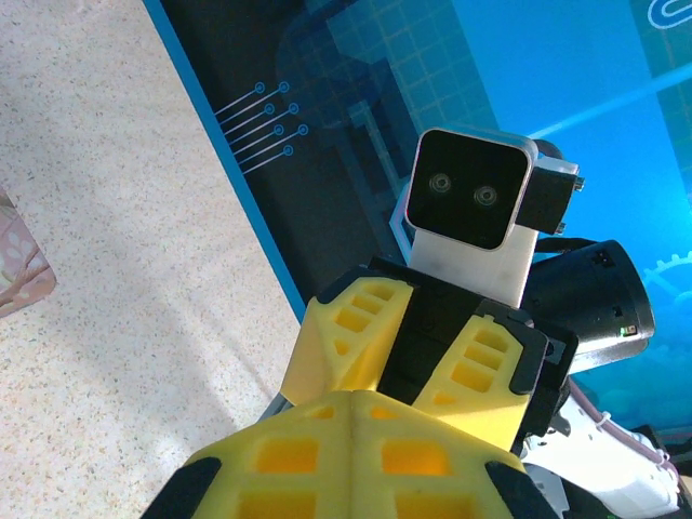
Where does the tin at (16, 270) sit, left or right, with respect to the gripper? left
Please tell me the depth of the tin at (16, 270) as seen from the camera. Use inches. 10.6
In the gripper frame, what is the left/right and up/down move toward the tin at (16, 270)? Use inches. left: 8.5 / down: 2.2
